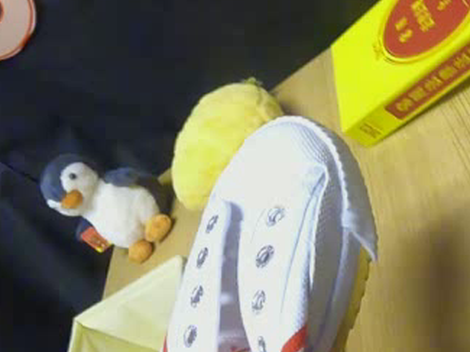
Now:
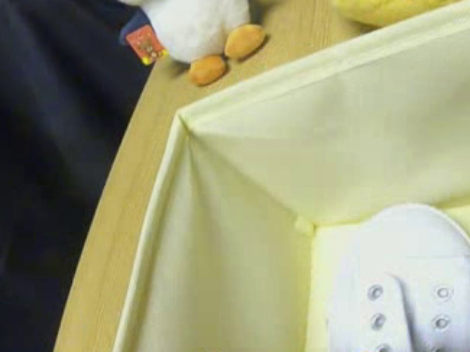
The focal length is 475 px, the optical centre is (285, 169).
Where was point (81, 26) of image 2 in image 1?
hidden
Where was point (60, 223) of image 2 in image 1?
out of view
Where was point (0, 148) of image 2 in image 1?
[21, 314]
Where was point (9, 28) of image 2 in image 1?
[4, 219]
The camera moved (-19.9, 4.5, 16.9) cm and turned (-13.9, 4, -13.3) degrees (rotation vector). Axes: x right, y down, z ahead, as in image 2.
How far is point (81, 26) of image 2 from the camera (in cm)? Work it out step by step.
Match in image 1: hidden, so can't triangulate
Depth by eye ≈ 83.9 cm
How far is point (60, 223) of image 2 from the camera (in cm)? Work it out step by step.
Match in image 1: out of view, so can't triangulate
Depth by eye ≈ 85.9 cm
